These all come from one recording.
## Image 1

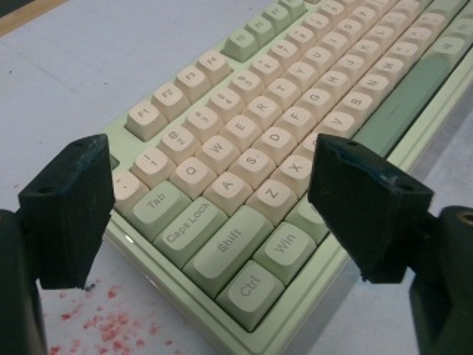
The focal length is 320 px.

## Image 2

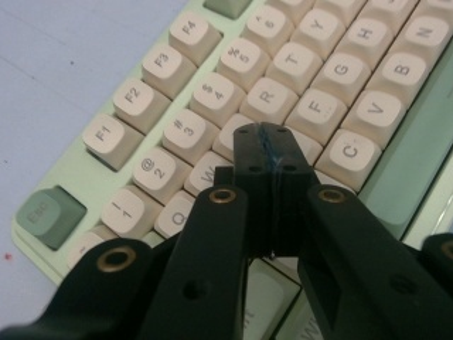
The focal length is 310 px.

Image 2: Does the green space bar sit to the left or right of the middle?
right
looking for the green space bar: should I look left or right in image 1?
right
